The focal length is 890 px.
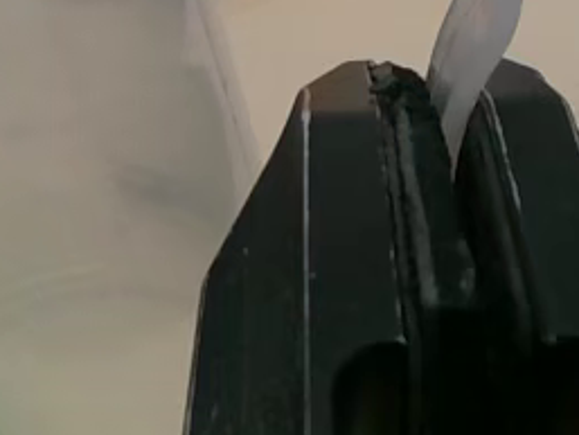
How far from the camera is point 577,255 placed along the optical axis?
61 mm

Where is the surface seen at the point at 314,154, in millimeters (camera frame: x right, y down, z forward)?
(2, -5, 68)

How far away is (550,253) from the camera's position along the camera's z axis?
0.06m

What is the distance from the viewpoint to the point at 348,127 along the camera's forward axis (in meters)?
0.07

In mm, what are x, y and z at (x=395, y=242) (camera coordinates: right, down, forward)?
(8, 2, 63)

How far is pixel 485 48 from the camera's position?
0.07m

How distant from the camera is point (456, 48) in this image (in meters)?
0.07

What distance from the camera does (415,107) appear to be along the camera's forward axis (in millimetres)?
72

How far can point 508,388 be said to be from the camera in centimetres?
6.1

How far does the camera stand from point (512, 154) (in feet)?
0.22

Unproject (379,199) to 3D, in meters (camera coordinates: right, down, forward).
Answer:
(0.007, -0.001, 0.064)

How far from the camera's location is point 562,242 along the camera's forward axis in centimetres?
6.2
